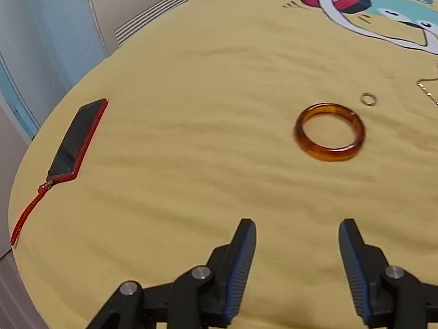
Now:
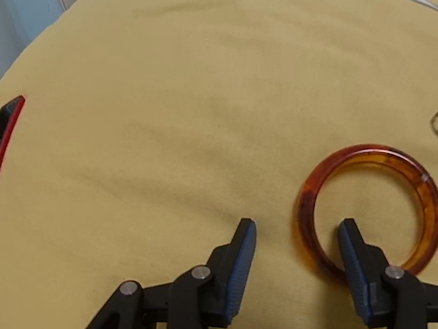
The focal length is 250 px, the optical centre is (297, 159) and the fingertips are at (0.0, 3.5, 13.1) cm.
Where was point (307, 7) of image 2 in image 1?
[294, 49]
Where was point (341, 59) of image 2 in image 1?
[312, 74]
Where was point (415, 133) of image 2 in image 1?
[350, 102]
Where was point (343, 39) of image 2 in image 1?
[314, 65]
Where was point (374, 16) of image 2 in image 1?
[334, 50]
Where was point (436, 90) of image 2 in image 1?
[366, 83]
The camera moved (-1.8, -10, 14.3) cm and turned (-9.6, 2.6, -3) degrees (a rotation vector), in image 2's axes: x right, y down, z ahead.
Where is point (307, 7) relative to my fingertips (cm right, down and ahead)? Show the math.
Match in image 1: (294, 49)
Lens distortion: significant, but it mostly cancels in the depth
With the camera's turn undone = (294, 49) rotated by (9.6, -2.6, 3) degrees = (289, -6)
Disparity in x = 289 - 307 = -18 px
Pixels from centre = 289 - 297 = -8 px
Depth = (focal length * move right - pixels from centre * move ahead) / disparity = (250 * (-1.8) - (-8) * 14.3) / (-18) = (-450 - (-114.4)) / (-18) = -335.6 / (-18) = 18.6 cm
Right of the camera: about 0.8 cm
Down from the camera: about -13.1 cm
Offset = (right, down, depth) - fingertips = (0.8, -13.1, 18.6) - (0.0, 3.5, 13.1) = (0.8, -16.6, 5.5) cm
Would closing now pinch that exact spot? no
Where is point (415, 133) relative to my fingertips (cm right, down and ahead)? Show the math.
Match in image 1: (350, 102)
Lens distortion: significant, but it mostly cancels in the depth
With the camera's turn undone = (350, 102) rotated by (9.6, -2.6, 3) degrees = (345, 59)
Disparity in y = 59 - 133 = -74 px
Pixels from centre = 59 - 159 = -100 px
Depth = (focal length * move down - pixels from centre * move ahead) / disparity = (250 * (-10) - (-100) * 14.3) / (-74) = (-2500 - (-1430)) / (-74) = -1070 / (-74) = 14.5 cm
Right of the camera: about 7.4 cm
Down from the camera: about -1.7 cm
Offset = (right, down, depth) - fingertips = (7.4, -1.7, 14.5) - (0.0, 3.5, 13.1) = (7.4, -5.2, 1.4) cm
Would closing now pinch that exact spot? no
